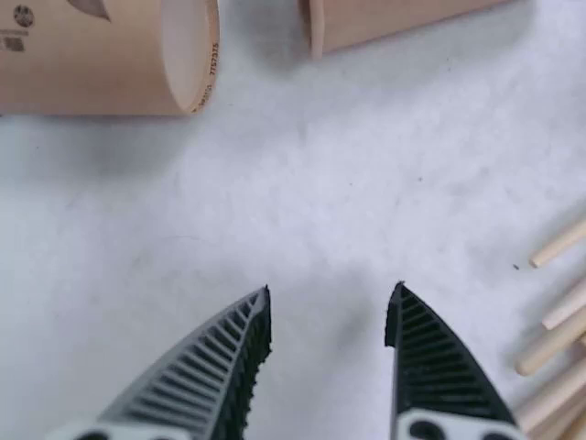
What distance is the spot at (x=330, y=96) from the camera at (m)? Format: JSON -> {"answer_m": 0.181}
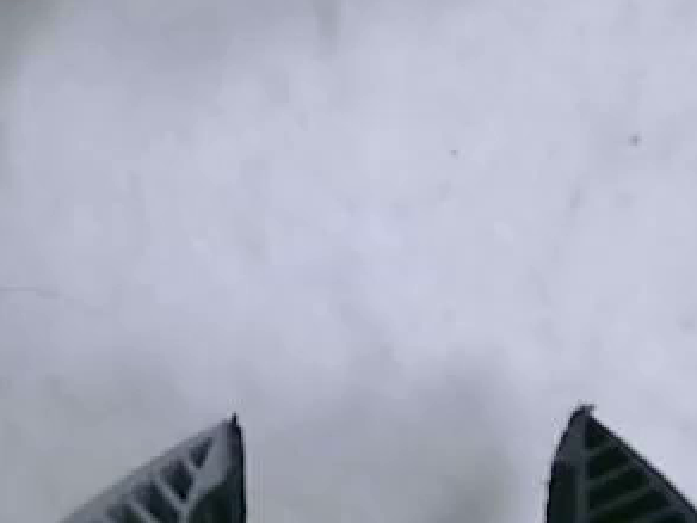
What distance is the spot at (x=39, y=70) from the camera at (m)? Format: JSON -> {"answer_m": 0.178}
